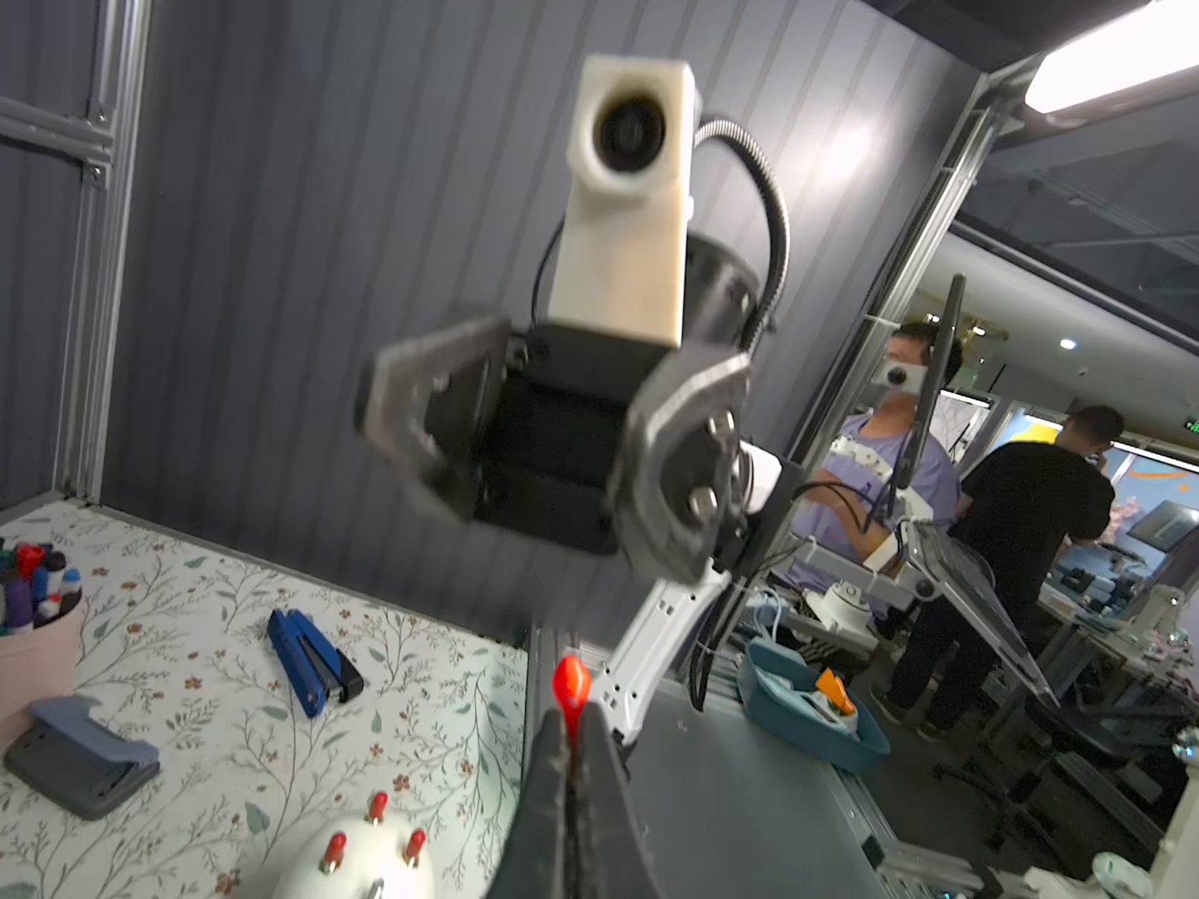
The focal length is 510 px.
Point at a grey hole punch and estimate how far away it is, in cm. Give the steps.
Position in the image: (79, 758)
Opposite edges: (33, 723), (132, 796)
Size in the image = √((132 − 33)² + (796 − 723)²) = 123 px
True size ≈ 11.4 cm
Depth = focal length × true size ÷ size in the image = 510 × 11.4 ÷ 123 = 47.3 cm
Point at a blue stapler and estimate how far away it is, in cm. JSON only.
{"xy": [313, 662], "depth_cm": 60.6}
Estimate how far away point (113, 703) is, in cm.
50.4
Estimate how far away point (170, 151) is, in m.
0.65
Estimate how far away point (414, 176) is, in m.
0.66
